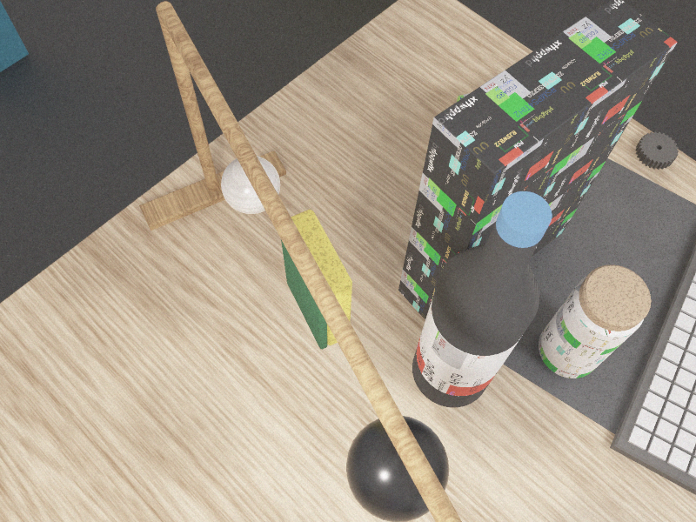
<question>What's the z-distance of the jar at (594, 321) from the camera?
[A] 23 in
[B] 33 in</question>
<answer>[A] 23 in</answer>
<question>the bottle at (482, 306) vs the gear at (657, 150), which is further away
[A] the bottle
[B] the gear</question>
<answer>[B] the gear</answer>
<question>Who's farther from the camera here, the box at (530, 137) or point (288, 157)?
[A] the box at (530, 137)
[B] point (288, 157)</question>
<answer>[B] point (288, 157)</answer>
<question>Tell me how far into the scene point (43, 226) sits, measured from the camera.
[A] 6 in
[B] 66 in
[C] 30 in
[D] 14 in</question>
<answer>[B] 66 in</answer>
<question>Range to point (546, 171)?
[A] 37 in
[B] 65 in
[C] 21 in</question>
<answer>[C] 21 in</answer>
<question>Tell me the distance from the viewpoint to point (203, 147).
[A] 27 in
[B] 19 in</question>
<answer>[A] 27 in</answer>
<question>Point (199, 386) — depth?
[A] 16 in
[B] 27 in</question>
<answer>[B] 27 in</answer>
